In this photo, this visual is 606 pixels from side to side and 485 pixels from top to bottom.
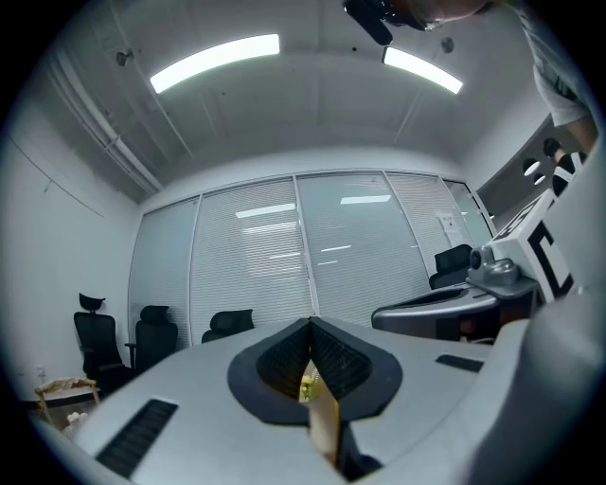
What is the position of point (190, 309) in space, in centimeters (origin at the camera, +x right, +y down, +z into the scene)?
(-96.4, 55.4, 95.8)

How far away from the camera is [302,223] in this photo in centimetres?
125.2

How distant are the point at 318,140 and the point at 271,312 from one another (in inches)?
82.29

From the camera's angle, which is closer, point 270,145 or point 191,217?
point 191,217

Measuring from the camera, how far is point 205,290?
40.51 inches

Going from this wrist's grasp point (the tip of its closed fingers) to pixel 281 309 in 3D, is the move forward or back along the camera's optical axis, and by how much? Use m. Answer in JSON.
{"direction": "forward", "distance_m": 0.894}

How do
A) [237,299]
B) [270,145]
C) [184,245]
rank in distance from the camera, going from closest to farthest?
[237,299] → [184,245] → [270,145]

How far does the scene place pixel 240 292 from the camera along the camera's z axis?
40.85 inches

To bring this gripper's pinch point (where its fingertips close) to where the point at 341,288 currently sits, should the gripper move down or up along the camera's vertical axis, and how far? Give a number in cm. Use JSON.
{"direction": "down", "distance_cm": 29.1}

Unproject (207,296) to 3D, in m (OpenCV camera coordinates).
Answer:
(-0.800, 0.438, 1.009)

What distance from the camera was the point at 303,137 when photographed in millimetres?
1719

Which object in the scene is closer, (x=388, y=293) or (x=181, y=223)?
(x=388, y=293)

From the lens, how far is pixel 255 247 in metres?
1.173

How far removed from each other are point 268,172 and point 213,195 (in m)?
0.663

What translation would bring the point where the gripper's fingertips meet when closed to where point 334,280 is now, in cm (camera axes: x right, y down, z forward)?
(22.5, 23.5, 97.1)

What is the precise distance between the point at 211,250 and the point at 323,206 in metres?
1.112

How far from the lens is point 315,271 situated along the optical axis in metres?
1.109

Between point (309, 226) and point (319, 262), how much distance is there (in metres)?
0.333

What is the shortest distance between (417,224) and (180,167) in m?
3.185

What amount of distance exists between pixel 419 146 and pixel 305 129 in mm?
2002

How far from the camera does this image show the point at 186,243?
1.168 m

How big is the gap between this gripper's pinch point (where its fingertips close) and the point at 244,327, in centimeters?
93.5

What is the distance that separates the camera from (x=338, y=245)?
1.180 metres

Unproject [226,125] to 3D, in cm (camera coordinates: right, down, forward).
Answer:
(-119.1, -181.5, 164.8)

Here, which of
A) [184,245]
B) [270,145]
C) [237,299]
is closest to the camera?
[237,299]

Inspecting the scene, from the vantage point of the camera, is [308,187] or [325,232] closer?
[325,232]

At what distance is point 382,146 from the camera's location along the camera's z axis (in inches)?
66.91
